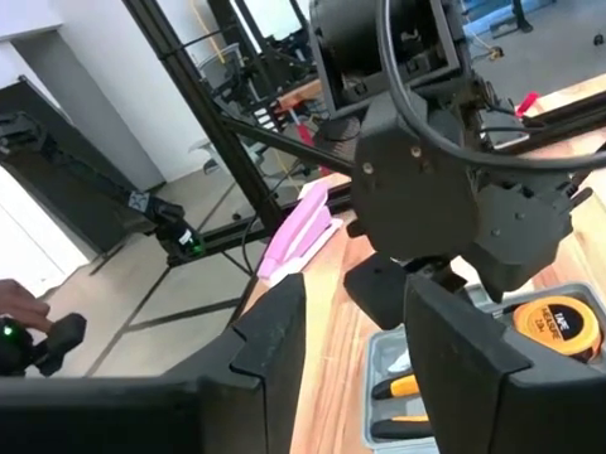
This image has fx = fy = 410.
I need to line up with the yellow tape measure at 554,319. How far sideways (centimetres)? 16.9 right
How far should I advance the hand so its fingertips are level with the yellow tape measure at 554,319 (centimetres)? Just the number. 18.1
